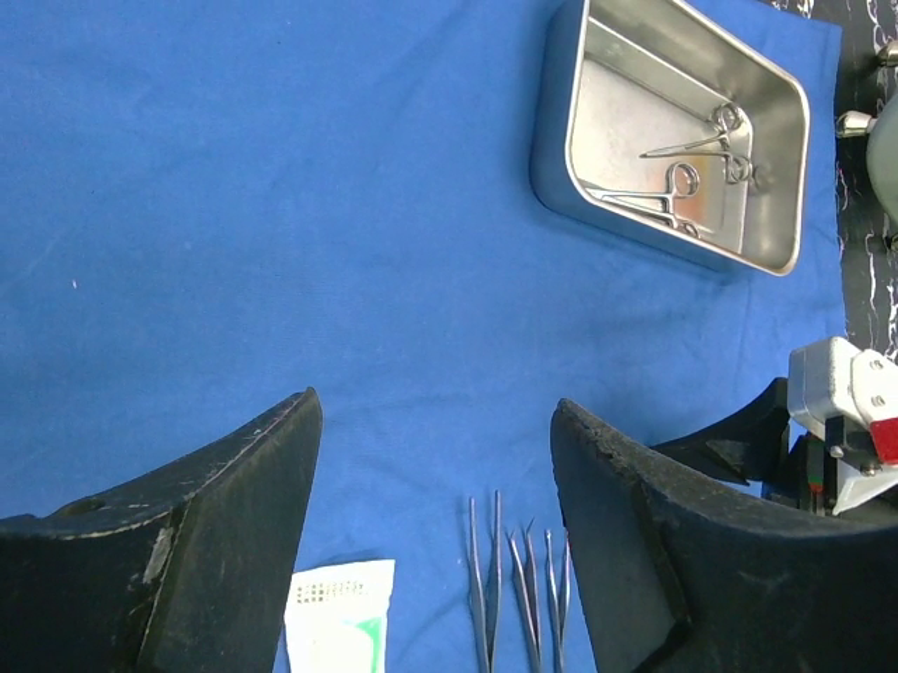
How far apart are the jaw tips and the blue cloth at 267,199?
177 mm
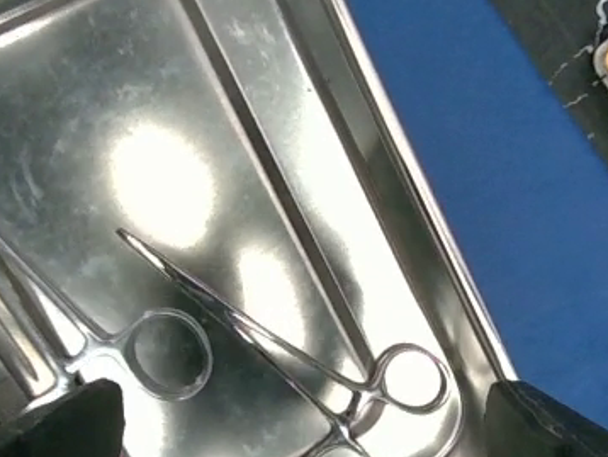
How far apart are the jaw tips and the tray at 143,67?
130 mm
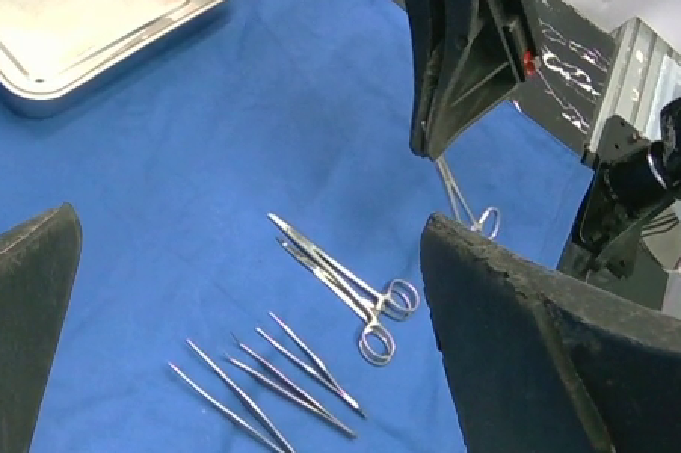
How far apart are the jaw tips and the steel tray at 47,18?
384 mm
